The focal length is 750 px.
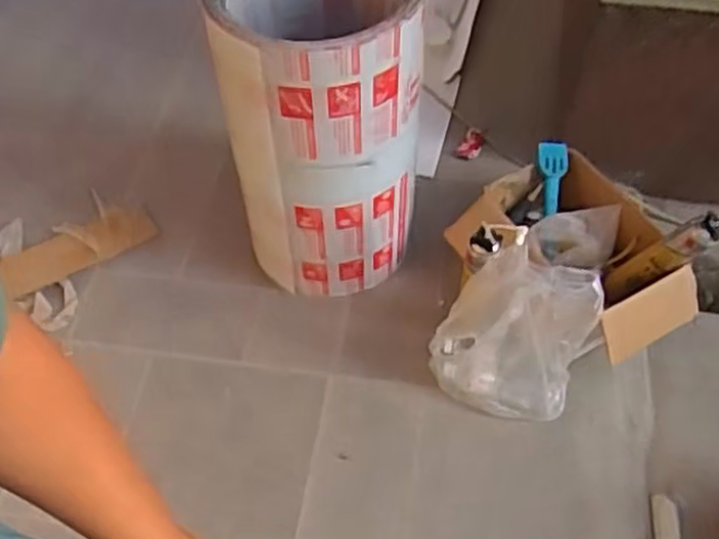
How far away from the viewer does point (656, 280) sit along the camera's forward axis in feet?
4.978

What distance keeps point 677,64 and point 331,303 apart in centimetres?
90.0

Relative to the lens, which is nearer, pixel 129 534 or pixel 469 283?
pixel 129 534

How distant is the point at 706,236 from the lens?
55.89 inches

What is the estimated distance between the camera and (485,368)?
149.9 centimetres

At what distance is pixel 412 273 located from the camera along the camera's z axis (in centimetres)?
171.7

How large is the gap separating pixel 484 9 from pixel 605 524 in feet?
5.236

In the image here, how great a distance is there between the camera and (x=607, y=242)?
164.4cm

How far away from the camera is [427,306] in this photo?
1.665m

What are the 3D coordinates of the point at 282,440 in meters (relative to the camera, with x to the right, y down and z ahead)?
(-0.159, 0.356, 1.529)

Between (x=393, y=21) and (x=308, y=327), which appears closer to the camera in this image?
(x=393, y=21)

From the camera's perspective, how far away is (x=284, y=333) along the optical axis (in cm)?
163.1

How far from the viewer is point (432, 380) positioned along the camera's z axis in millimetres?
1574

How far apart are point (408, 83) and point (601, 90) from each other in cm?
62.2

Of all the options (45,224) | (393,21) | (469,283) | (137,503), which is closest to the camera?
(137,503)

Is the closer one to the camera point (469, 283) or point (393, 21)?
point (393, 21)

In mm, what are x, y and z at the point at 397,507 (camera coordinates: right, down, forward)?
(74, 468, 1432)

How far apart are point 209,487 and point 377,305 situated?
0.545 meters

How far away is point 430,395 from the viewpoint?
5.123 ft

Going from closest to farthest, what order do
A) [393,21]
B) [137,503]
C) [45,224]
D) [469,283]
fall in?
[137,503] → [393,21] → [469,283] → [45,224]

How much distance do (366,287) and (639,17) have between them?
2.580 feet

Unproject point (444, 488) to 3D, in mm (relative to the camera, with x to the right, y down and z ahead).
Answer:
(168, 436, 1456)

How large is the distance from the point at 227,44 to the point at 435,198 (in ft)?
2.682
